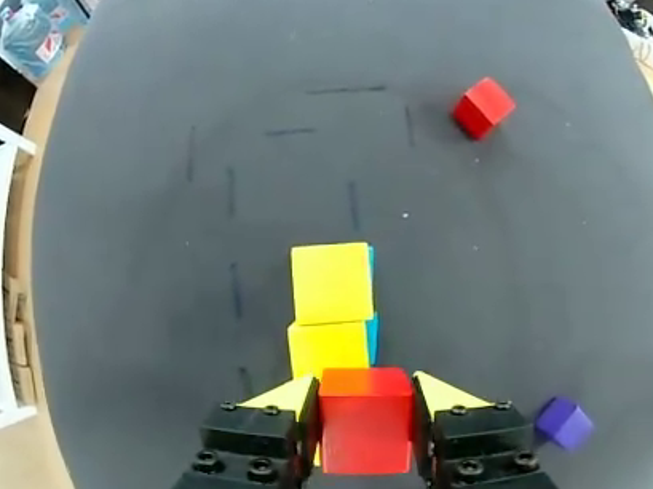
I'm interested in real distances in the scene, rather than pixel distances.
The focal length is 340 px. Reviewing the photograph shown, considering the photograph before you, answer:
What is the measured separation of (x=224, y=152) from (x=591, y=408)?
0.365m

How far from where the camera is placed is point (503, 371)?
205mm

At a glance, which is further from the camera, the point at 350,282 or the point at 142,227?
the point at 142,227

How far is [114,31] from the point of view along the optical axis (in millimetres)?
257

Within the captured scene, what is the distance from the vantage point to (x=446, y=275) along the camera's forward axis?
0.215m

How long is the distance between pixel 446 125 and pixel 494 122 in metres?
0.041

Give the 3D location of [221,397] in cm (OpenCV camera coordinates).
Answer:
(-7.6, 10.5, 20.9)

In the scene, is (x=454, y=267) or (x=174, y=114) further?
(x=174, y=114)

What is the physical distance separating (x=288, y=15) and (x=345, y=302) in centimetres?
26.1

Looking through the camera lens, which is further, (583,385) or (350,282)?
(583,385)

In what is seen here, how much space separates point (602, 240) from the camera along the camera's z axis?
8.45 inches

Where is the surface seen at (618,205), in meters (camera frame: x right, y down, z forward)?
(0.262, -0.038, 0.218)

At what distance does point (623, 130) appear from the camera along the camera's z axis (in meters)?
0.228

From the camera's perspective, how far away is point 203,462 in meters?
0.059

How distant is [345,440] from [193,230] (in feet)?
0.585

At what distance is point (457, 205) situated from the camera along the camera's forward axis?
22.2 cm

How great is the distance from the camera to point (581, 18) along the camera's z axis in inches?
9.86

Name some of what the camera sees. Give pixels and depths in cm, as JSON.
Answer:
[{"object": "yellow cubes", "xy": [329, 283], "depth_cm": 12.9}, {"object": "red cube", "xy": [366, 419], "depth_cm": 9.4}]
